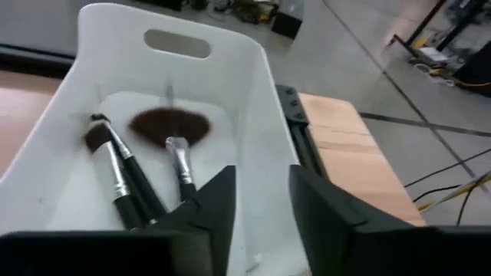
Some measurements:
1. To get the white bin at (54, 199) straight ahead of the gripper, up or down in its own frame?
Go down.
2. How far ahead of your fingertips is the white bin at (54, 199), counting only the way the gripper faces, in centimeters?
Close to 3.5 cm.
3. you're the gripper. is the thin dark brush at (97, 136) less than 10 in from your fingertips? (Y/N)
Y
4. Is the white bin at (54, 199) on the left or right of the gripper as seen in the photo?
Left, that's it.
